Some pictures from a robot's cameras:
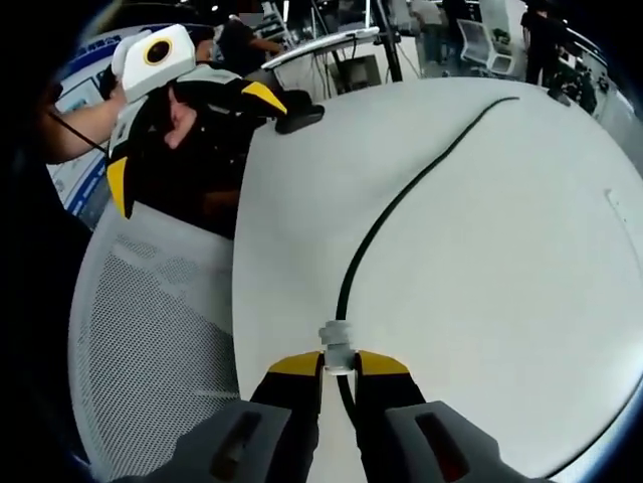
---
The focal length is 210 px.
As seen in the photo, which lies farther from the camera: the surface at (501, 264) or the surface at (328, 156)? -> surface at (328, 156)
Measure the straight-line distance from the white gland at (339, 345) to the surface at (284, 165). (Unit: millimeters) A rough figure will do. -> 263
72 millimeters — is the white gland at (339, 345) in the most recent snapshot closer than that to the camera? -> no
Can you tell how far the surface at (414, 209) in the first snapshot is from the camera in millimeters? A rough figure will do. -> 191
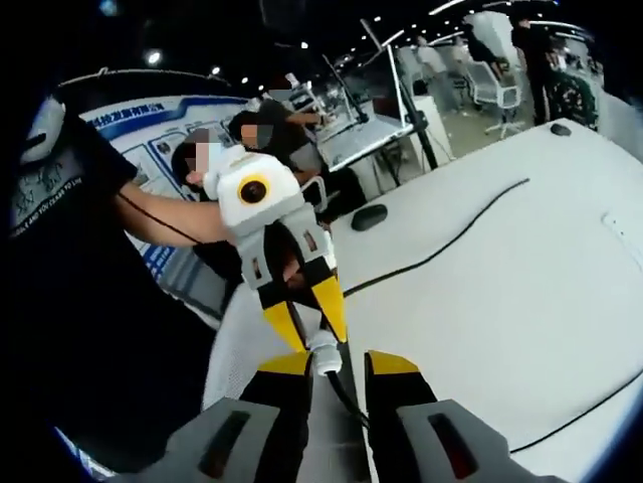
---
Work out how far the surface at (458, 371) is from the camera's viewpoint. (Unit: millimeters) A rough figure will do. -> 204
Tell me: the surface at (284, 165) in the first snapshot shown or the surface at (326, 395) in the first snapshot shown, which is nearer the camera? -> surface at (326, 395) in the first snapshot shown
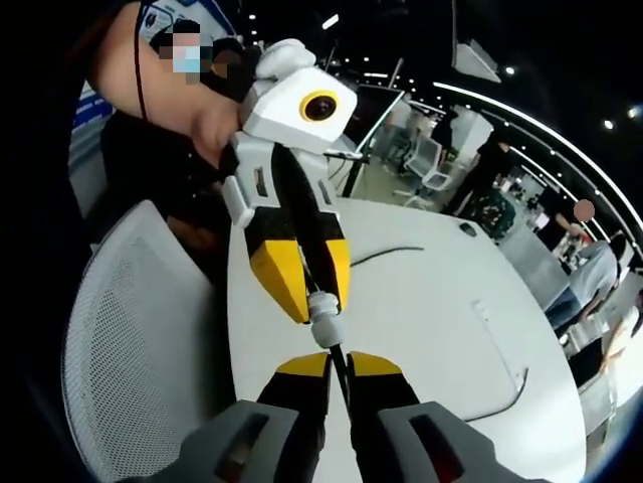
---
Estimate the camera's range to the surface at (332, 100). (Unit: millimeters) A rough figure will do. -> 117
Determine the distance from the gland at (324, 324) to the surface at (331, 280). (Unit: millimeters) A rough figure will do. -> 29
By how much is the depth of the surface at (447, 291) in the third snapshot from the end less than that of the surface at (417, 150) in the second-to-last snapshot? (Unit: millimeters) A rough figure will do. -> 1604
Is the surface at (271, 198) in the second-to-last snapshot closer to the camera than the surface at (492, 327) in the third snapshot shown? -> yes
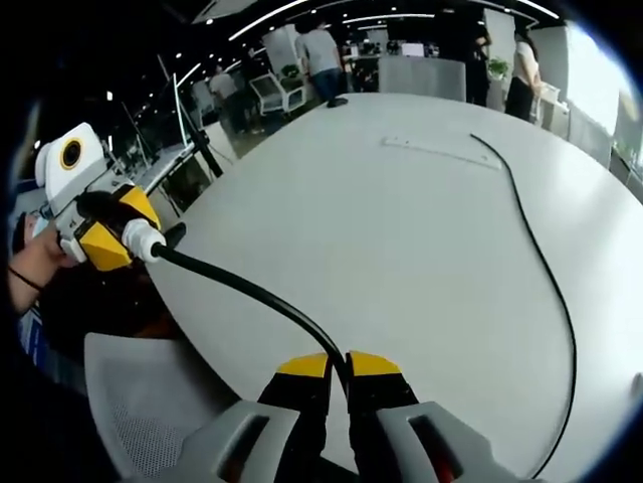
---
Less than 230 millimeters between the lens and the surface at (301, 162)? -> no
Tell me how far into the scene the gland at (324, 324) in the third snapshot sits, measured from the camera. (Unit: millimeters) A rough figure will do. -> 110
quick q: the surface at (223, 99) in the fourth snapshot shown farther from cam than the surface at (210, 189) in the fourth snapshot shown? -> yes
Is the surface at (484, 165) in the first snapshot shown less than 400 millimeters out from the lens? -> yes
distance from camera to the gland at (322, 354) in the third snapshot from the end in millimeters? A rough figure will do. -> 127
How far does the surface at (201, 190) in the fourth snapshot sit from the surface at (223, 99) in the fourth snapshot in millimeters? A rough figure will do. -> 2409
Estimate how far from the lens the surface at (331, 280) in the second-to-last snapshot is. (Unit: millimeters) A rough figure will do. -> 129
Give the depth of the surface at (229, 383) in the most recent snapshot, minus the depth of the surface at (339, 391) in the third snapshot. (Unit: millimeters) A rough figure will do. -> -37
